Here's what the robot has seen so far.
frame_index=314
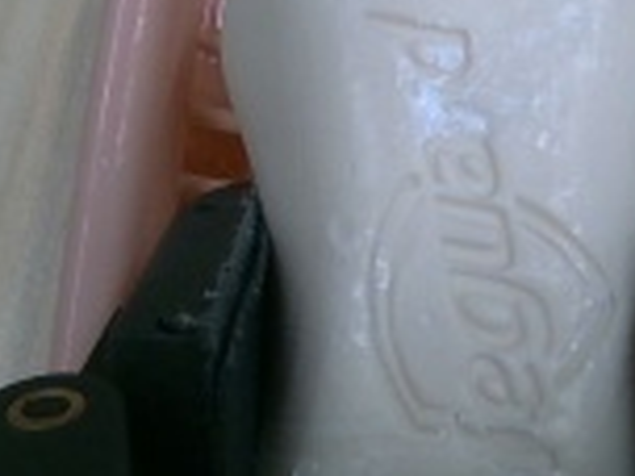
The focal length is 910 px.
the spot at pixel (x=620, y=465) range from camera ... 7.4 centimetres
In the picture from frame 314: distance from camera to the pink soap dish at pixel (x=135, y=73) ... 11.4 centimetres
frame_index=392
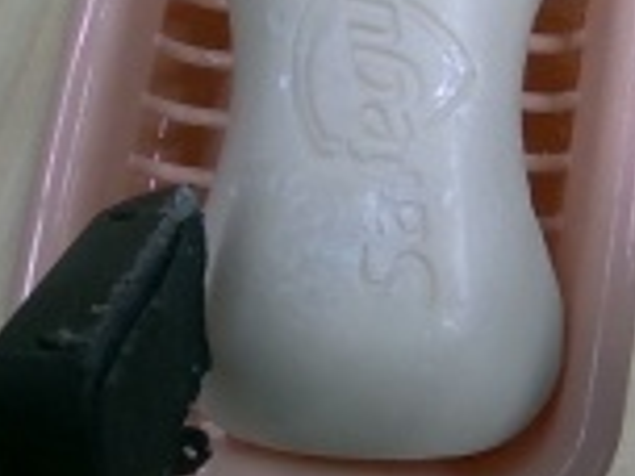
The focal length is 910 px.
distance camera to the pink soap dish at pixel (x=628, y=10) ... 12.6 centimetres
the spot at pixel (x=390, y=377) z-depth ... 10.8 centimetres
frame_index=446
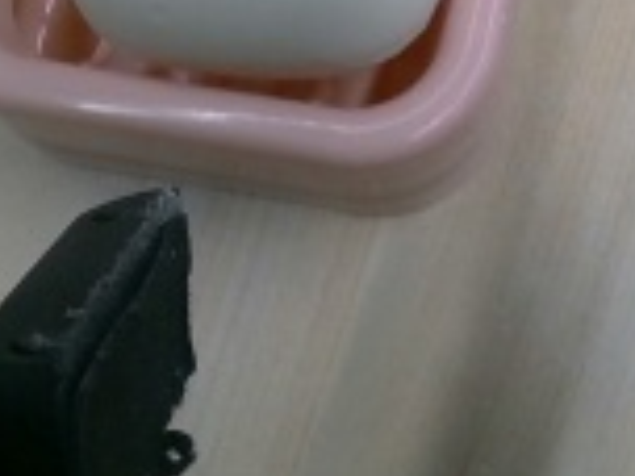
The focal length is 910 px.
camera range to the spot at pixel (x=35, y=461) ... 7.0 centimetres
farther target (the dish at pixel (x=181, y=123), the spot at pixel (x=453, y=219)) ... The spot at pixel (x=453, y=219)
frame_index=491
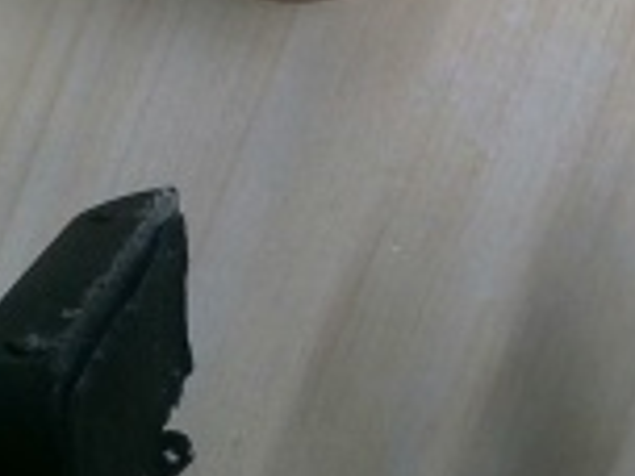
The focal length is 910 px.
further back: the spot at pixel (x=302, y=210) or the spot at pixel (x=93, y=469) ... The spot at pixel (x=302, y=210)
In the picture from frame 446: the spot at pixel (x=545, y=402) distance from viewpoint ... 14.2 centimetres
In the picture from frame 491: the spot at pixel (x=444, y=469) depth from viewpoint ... 13.3 centimetres
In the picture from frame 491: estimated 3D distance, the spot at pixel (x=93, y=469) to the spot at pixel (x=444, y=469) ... 7.1 centimetres
